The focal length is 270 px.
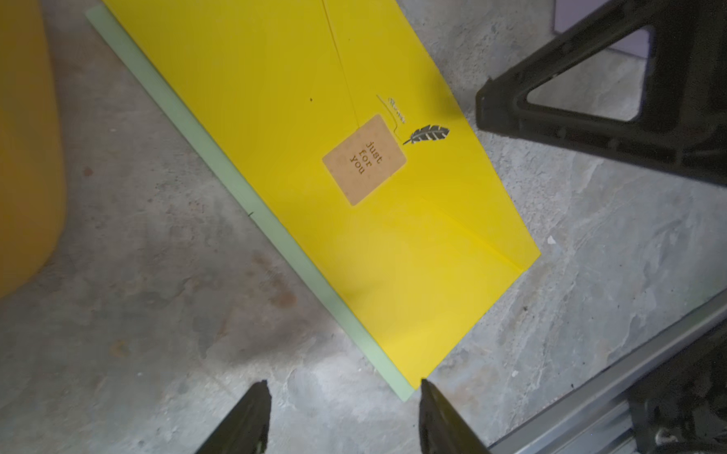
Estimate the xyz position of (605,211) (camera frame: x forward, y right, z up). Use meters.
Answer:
(0.196, 0.162, 0.010)

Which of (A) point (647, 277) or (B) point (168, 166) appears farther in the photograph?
(A) point (647, 277)

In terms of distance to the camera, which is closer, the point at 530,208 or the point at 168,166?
the point at 168,166

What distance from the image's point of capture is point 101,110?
0.103 meters

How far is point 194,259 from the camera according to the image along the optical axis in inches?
4.59

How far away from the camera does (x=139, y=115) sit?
0.351ft

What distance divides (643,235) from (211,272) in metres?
0.283

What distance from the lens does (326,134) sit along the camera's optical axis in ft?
0.433

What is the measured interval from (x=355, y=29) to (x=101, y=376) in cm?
18.5

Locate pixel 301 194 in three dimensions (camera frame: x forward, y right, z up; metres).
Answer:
(0.129, -0.030, 0.014)

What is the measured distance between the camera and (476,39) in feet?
0.510

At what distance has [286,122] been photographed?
12.5 centimetres

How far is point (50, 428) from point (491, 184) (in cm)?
23.5

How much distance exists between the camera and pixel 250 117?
12.0cm

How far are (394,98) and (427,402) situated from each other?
12.6cm

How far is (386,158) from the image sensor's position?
0.468ft

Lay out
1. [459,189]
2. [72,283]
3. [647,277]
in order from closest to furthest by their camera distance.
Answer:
[72,283], [459,189], [647,277]

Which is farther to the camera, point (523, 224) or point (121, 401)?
point (523, 224)

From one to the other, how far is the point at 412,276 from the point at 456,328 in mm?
42

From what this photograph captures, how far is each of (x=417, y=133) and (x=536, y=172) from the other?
8.3 centimetres

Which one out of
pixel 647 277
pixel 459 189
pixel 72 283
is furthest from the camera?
pixel 647 277

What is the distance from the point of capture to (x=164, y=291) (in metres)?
0.113

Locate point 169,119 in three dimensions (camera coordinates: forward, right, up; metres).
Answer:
(0.111, -0.082, 0.042)
